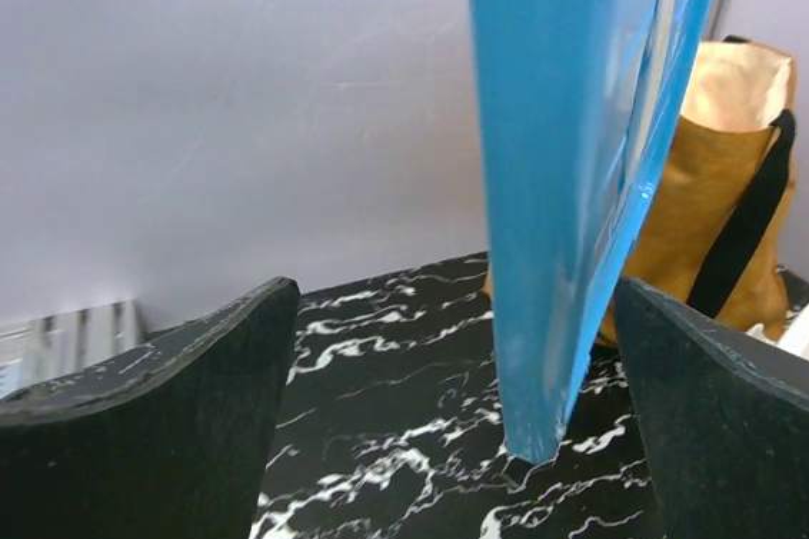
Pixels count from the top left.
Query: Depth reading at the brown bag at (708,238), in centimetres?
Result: 43.5 cm.
